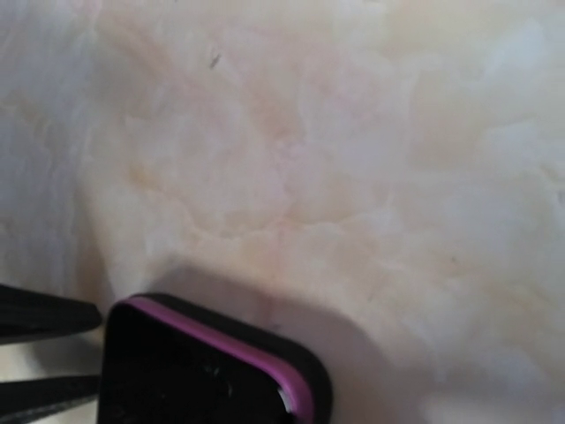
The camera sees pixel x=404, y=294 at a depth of 10.5 cm.
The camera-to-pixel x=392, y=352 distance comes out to 10.5 cm.
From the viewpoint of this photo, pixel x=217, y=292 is 13.2 cm away.
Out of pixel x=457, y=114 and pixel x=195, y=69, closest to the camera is pixel x=457, y=114.
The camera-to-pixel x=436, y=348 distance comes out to 10.0 cm.
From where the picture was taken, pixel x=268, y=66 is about 13.1 cm away.
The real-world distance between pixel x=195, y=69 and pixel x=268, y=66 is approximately 2.9 cm.
